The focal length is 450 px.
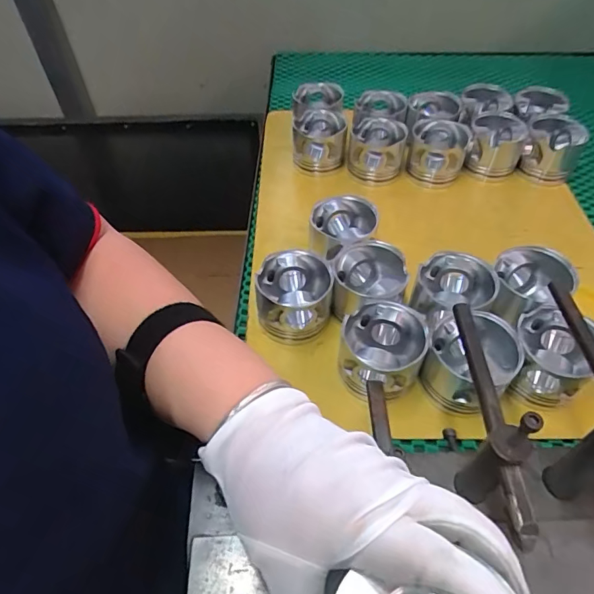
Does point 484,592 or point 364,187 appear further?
point 364,187

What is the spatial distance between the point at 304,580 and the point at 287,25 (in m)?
1.097

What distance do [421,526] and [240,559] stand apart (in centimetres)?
12.7

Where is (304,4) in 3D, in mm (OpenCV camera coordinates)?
(15, -617, 959)

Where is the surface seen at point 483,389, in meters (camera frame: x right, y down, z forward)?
(0.114, 0.057, 0.279)

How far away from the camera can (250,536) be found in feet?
0.715

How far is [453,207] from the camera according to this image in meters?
0.725

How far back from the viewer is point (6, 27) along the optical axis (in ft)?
3.970

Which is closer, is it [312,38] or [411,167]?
[411,167]

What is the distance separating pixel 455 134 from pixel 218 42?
81.4cm

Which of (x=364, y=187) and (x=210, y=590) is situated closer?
(x=210, y=590)

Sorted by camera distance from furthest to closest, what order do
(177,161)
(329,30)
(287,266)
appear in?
(177,161), (329,30), (287,266)

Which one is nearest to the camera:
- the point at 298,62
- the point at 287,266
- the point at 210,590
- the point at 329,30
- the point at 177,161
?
the point at 210,590

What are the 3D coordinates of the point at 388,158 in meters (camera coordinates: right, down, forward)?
(0.140, -0.212, 0.696)

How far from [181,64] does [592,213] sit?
3.916 feet

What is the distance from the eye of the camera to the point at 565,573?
0.264 meters

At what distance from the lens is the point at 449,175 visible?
71.0cm

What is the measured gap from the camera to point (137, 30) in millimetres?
1384

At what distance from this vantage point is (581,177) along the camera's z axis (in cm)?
74.1

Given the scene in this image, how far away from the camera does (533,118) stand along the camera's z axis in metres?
0.748

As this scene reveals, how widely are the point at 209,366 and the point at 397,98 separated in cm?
67.4

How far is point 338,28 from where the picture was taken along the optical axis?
89.4 cm

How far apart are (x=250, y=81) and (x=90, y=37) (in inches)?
24.16
